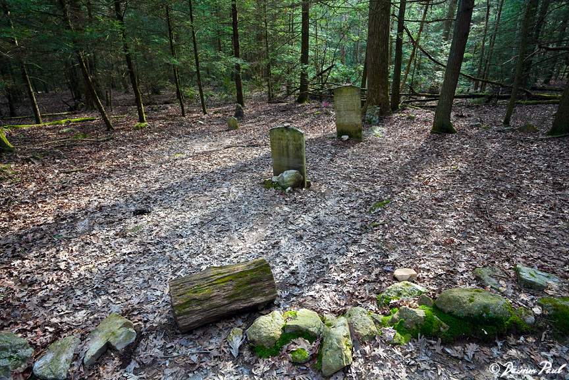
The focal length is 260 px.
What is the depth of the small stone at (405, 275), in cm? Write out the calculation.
Endpoints: (393, 275), (417, 274)
Physical size ≈ 37.4 cm
Size in pixels = sqrt((417 - 393)^2 + (275 - 274)^2) = 24 px
Distance = focal length * physical size / size in pixels = 260 * 37.4 / 24 = 405.2 cm
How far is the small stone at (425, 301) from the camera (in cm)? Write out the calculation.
Endpoints: (418, 300), (433, 303)
Physical size ≈ 20.4 cm
Size in pixels = sqrt((433 - 418)^2 + (303 - 300)^2) = 15 px
Distance = focal length * physical size / size in pixels = 260 * 20.4 / 15 = 353.6 cm
